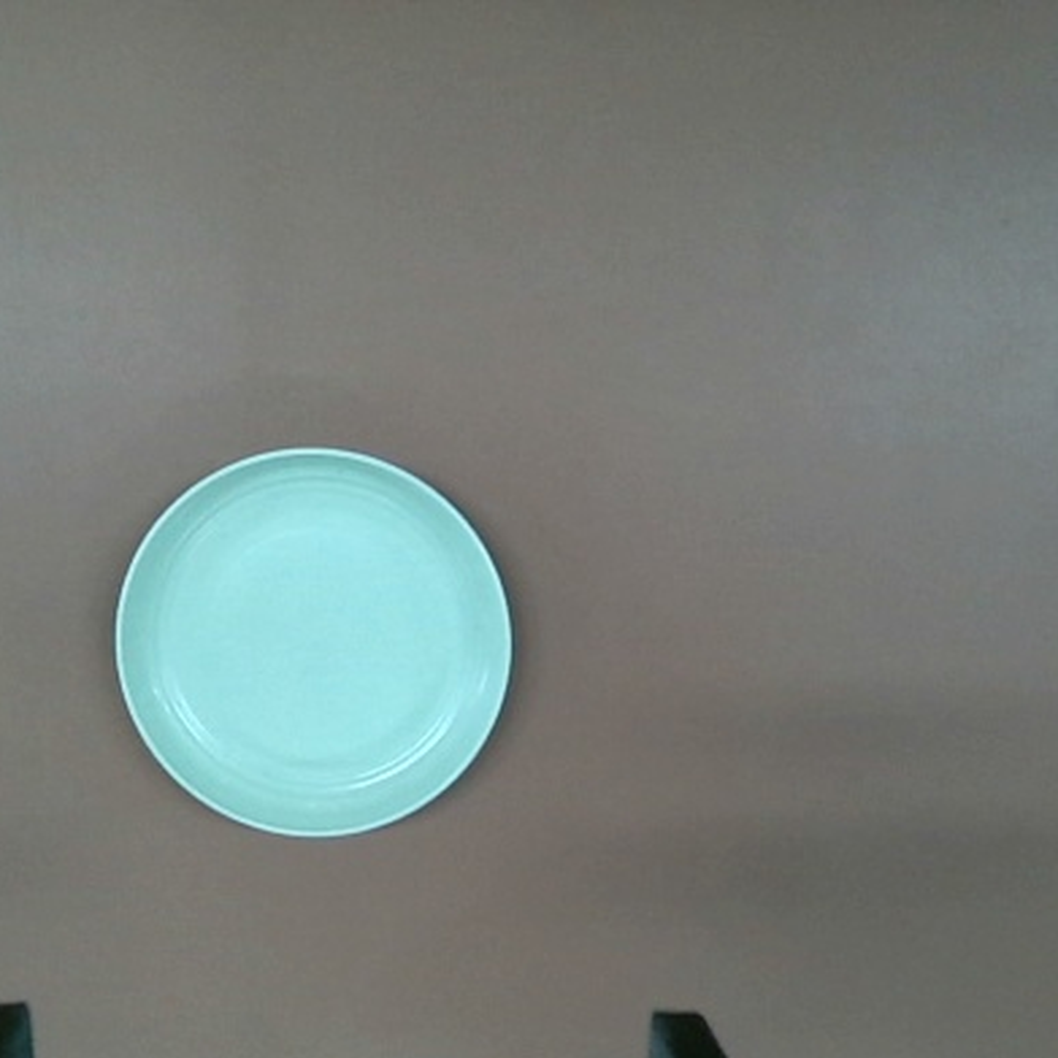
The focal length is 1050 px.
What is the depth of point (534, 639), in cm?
55.3
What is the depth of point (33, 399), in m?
0.53
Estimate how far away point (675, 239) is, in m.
0.52
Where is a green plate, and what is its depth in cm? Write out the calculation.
Position in the image: (315, 615)
Edges: (117, 642), (510, 642)
Span in pixels = 510 − 117 = 393 px
Physical span ≈ 19.9 cm
Distance from the camera = focal length × physical span ÷ span in pixels = 1050 × 19.9 ÷ 393 = 53.2 cm
